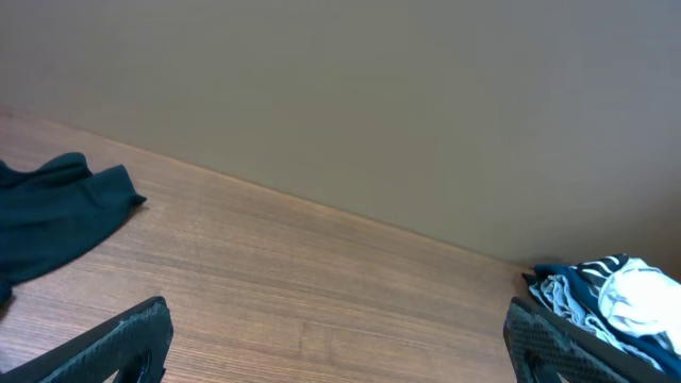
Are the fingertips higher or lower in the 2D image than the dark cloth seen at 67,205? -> Lower.
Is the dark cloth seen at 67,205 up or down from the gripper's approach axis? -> Down.
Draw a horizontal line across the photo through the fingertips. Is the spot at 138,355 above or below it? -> Below.
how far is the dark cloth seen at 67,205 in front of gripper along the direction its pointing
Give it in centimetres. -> 28.6 cm.
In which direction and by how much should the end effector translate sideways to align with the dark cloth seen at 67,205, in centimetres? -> 32.5 cm to the left.
